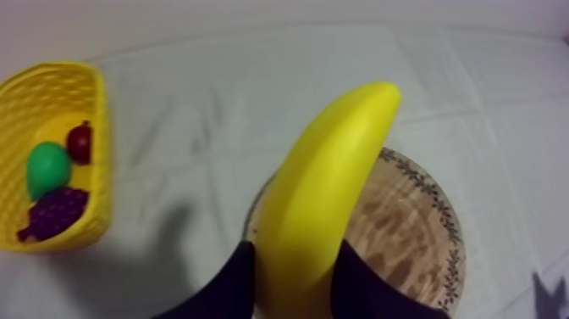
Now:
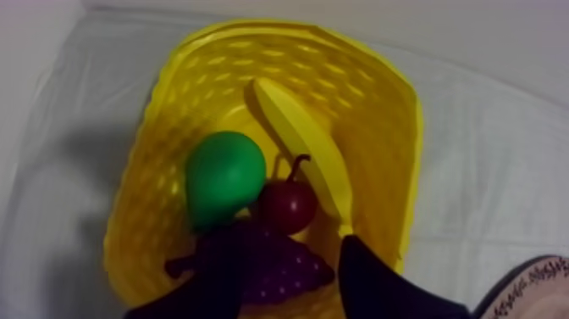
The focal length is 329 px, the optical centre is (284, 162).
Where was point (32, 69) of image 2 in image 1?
out of view
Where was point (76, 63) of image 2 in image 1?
out of view
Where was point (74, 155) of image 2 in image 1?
out of view
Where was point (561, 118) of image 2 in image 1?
[321, 47]
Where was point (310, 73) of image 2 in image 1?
[72, 99]
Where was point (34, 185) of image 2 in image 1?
out of view
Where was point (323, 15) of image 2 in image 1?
[97, 57]
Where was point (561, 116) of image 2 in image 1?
[321, 45]
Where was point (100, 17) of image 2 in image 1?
out of view
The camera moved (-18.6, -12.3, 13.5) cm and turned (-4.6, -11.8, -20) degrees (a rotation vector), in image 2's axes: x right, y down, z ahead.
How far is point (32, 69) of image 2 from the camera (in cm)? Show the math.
Match in image 1: out of view, so can't triangulate
Depth ~ 30.7 cm
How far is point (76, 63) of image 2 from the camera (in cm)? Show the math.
Match in image 1: out of view, so can't triangulate
Depth ~ 35.0 cm
